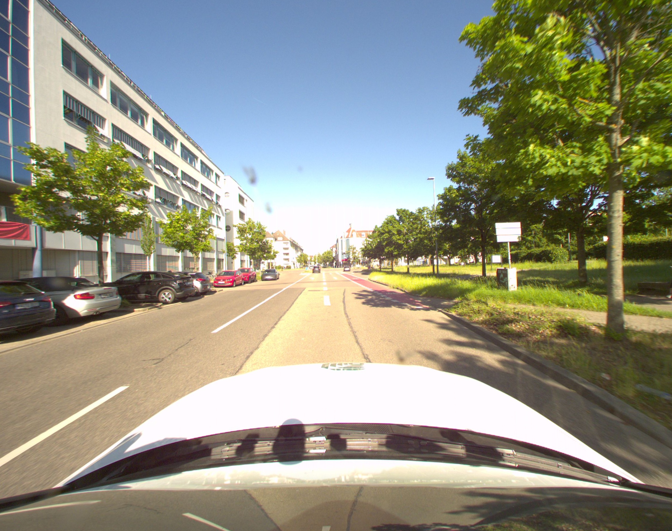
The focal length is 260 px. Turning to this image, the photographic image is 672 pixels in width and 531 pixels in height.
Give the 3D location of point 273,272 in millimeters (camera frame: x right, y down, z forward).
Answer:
(-7890, 906, 33025)

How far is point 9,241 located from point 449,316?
901 inches

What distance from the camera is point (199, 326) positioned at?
7.11m

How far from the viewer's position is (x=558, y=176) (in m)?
4.56

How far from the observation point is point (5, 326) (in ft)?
19.2

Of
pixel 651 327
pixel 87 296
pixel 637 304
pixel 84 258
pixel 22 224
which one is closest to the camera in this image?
pixel 651 327

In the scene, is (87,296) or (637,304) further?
(87,296)

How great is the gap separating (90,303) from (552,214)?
1801 cm

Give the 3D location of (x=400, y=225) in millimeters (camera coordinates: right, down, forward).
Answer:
(8770, -5419, 35632)

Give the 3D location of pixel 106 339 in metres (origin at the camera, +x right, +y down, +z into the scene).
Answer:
(-5.26, 1.66, 6.08)

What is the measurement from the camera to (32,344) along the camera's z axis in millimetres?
5912

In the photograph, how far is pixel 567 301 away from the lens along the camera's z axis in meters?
7.71

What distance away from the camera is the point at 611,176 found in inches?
167

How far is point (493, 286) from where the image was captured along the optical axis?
1081cm

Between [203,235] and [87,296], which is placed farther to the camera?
[203,235]

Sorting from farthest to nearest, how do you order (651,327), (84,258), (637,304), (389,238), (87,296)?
(389,238)
(84,258)
(87,296)
(637,304)
(651,327)

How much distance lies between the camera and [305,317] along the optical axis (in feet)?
25.7

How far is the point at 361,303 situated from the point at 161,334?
673 cm

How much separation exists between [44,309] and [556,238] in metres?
44.8

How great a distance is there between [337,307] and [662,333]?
758cm

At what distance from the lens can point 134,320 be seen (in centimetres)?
832

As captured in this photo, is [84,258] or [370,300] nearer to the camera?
[370,300]

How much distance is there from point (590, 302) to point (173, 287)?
15578 millimetres
